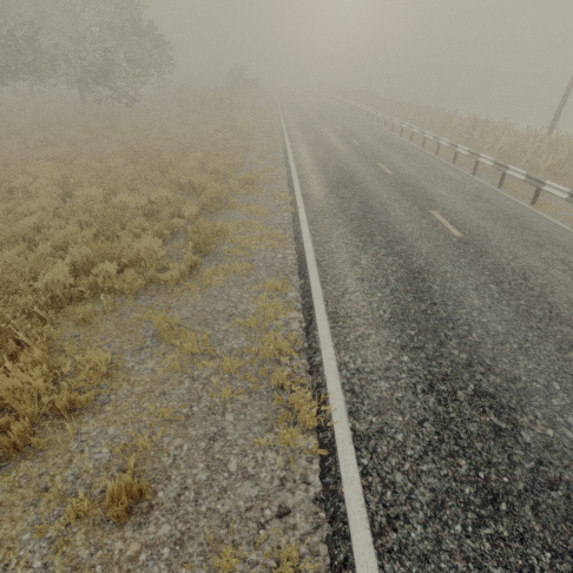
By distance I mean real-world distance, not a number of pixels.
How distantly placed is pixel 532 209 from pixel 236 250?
31.4 ft

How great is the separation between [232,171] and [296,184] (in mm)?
2197

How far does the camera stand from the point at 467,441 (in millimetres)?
4060

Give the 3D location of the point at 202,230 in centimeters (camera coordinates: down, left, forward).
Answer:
(-115, 170, 751)

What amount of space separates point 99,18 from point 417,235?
3236cm

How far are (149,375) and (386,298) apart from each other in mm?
3859

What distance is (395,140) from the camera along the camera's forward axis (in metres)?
21.4

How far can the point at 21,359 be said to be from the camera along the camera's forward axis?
180 inches

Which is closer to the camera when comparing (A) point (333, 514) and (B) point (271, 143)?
(A) point (333, 514)

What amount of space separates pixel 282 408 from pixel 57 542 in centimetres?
236

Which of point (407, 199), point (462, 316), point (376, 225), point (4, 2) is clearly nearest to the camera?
point (462, 316)

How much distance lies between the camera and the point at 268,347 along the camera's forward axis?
16.9ft

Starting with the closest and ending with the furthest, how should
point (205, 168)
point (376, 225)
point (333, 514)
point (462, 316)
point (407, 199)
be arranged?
1. point (333, 514)
2. point (462, 316)
3. point (376, 225)
4. point (407, 199)
5. point (205, 168)

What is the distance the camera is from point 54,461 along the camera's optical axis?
3.76 m

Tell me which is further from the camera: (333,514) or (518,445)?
(518,445)

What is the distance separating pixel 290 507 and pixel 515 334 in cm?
417

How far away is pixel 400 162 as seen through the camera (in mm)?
15967

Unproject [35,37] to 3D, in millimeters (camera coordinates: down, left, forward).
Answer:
(-13004, 13043, 18580)

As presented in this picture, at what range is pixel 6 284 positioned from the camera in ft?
19.6

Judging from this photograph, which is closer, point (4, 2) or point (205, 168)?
point (205, 168)

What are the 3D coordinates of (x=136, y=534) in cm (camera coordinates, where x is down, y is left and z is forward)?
(207, 127, 328)
